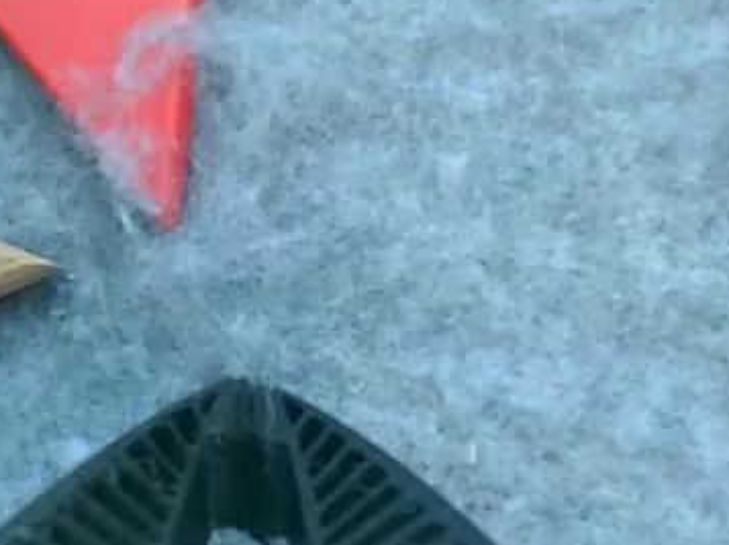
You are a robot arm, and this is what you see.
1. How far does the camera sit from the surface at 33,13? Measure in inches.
That's 5.3 inches.
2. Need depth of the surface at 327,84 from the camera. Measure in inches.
I'd estimate 5.5 inches.
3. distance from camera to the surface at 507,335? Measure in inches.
Somewhere near 5.4 inches.
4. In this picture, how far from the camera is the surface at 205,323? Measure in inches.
Around 5.4 inches.
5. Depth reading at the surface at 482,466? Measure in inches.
Somewhere near 5.3 inches.
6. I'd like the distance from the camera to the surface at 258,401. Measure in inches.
4.8 inches from the camera.
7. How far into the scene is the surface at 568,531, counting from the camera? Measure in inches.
5.3 inches, roughly.
